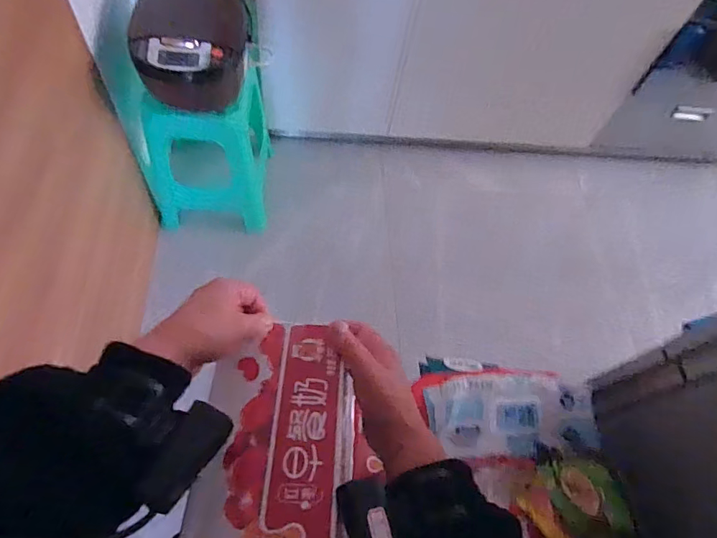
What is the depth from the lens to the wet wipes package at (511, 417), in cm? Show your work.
Edge pixels: (424, 414), (592, 409)
True size across the line of sight: about 28.4 cm
Size in the image = sqrt((592 - 424)^2 + (414 - 409)^2) = 168 px
Focal length: about 460 px
Depth = focal length * true size / size in the image = 460 * 28.4 / 168 = 77.8 cm
